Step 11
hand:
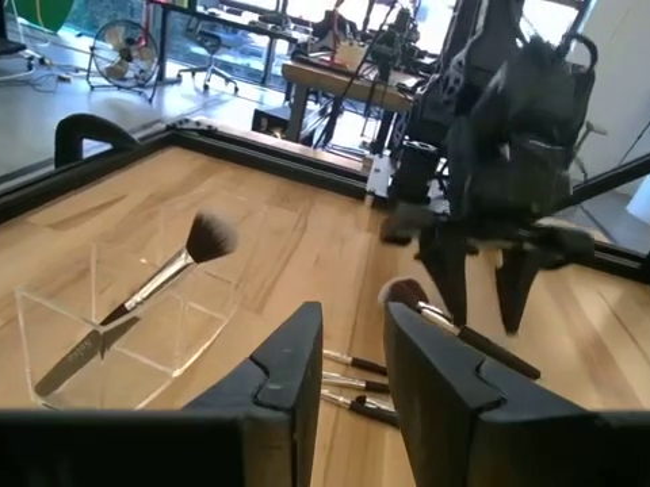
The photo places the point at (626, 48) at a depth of 3.498 m.
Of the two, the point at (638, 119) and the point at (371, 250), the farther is the point at (638, 119).
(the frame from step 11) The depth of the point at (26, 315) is 0.297 m.
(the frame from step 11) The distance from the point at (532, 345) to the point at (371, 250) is 0.192 m.
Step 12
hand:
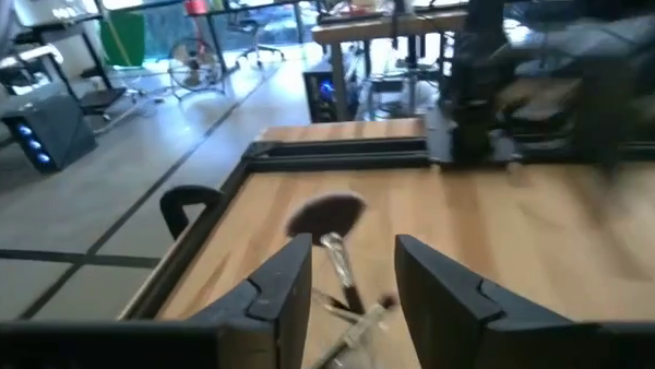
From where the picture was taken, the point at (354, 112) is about 2.194 m away.
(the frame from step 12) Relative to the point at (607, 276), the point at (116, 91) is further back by 3.445 m.
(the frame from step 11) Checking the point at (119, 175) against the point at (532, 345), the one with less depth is the point at (532, 345).
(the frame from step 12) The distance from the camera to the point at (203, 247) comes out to 0.464 m.
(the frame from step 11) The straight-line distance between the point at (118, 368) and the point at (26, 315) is 0.083 m.
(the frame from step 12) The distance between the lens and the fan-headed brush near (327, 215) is 0.299 m.
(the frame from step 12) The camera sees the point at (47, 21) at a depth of 3.317 m.
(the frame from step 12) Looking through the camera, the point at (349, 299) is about 0.289 m away.
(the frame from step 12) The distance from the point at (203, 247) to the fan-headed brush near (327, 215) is 0.240 m.
